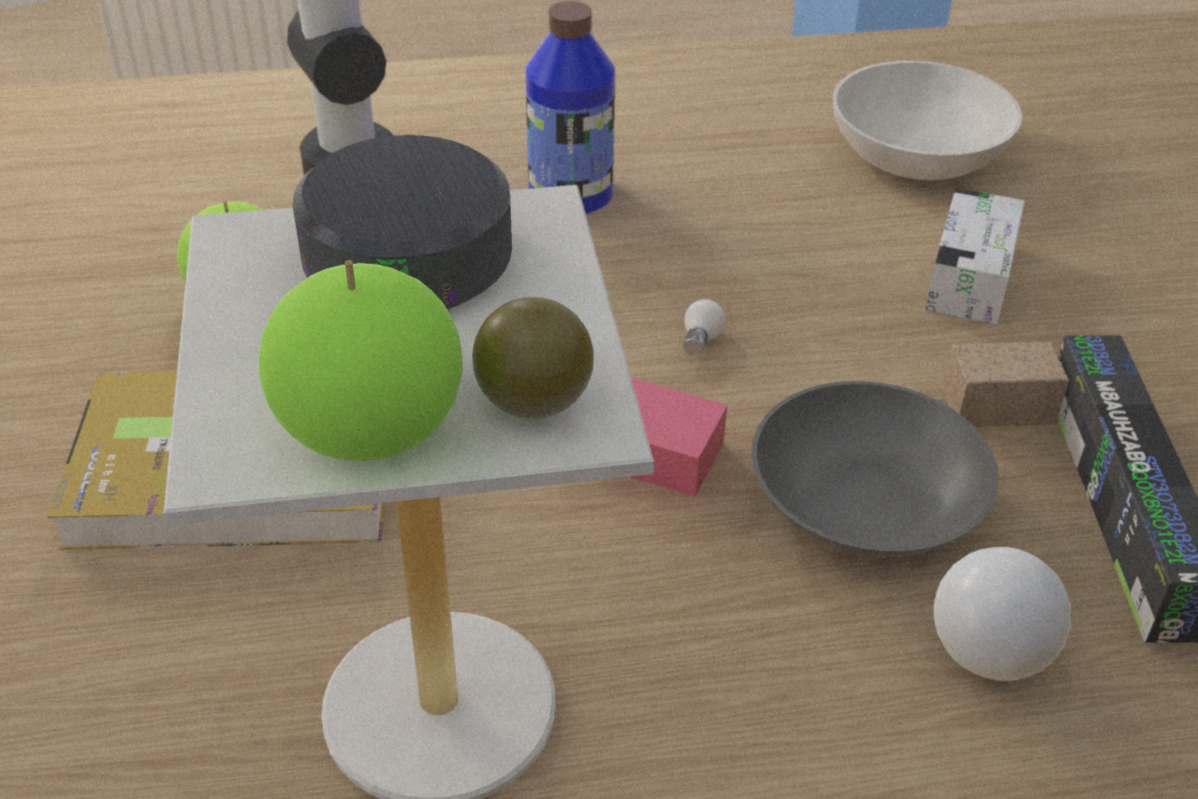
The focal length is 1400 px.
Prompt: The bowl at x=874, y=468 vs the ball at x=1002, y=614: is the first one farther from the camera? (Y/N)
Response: Y

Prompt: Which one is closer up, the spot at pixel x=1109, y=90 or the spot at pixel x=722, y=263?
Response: the spot at pixel x=722, y=263

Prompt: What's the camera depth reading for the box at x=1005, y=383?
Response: 840 mm

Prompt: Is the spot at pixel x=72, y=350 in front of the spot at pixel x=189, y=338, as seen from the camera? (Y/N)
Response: N

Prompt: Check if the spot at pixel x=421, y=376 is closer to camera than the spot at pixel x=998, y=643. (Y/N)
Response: Y

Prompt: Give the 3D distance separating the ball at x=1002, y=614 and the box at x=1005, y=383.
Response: 205 mm

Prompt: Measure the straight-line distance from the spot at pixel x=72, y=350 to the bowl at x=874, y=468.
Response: 516 mm

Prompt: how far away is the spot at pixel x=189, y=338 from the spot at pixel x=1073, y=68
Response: 921 mm

